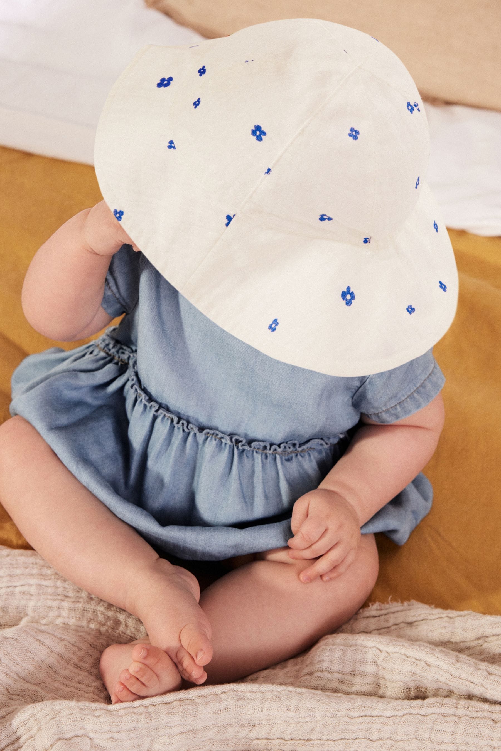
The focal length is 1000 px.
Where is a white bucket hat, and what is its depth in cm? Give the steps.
Location: (284, 193)
Edges: (143, 49), (434, 343)
Size in pixels = √((434 − 143)² + (343 − 49)²) = 414 px
Actual size ≈ 25.2 cm
Distance from the camera = focal length × actual size ÷ size in pixels = 1000 × 25.2 ÷ 414 = 60.9 cm
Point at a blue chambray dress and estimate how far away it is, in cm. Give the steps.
Location: (206, 422)
Edges: (13, 374), (428, 482)
Size in pixels = √((428 − 13)² + (482 − 374)²) = 429 px
Actual size ≈ 33.2 cm
Distance from the camera = focal length × actual size ÷ size in pixels = 1000 × 33.2 ÷ 429 = 77.4 cm
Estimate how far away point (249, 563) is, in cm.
77.6
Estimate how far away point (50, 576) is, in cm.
74.9
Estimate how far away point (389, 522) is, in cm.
79.7
